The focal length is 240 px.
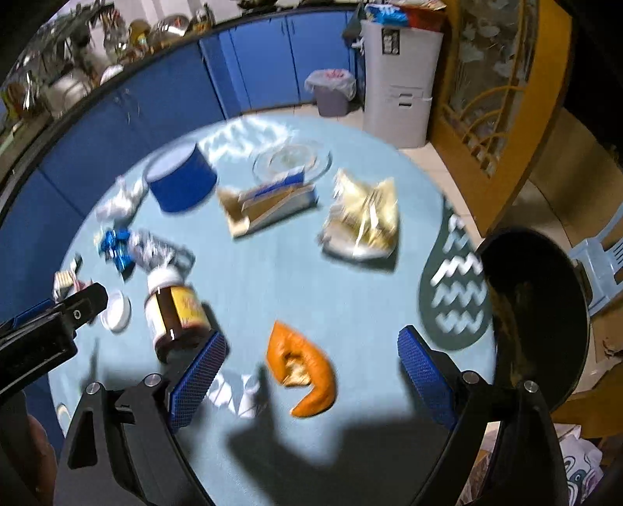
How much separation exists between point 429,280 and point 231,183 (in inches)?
8.43

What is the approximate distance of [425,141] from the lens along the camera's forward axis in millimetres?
1144

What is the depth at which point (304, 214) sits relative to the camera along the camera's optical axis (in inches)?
8.08

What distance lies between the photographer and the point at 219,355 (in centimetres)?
10.1

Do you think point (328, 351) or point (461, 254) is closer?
point (328, 351)

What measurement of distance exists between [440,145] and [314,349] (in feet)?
4.331

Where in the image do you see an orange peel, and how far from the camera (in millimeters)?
(302, 370), 136 millimeters

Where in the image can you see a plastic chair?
[604, 257]

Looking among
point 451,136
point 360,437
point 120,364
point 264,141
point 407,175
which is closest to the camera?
point 360,437

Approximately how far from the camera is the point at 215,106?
3.507ft

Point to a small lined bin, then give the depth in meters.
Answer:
[333,92], 1.171 meters

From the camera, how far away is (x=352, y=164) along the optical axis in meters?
0.233

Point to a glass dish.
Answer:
[292,160]

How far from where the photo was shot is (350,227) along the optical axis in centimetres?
16.3

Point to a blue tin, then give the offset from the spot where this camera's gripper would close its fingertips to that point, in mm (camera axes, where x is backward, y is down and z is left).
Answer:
(181,181), offset (-72, -118, 130)

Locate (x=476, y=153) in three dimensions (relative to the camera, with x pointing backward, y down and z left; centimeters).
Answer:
(-74.0, -45.9, -68.5)

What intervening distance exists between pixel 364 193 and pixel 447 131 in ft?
3.812

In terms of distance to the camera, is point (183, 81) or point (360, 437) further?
point (183, 81)

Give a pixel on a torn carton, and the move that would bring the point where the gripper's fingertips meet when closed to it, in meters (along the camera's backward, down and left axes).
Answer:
[269, 206], offset (-0.061, -0.083, 0.036)

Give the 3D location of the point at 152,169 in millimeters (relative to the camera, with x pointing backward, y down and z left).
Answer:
(-201, -101, 171)

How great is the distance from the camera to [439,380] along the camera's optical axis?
69 mm

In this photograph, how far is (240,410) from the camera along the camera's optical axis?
13.3cm

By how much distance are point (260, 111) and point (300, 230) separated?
1.749 metres
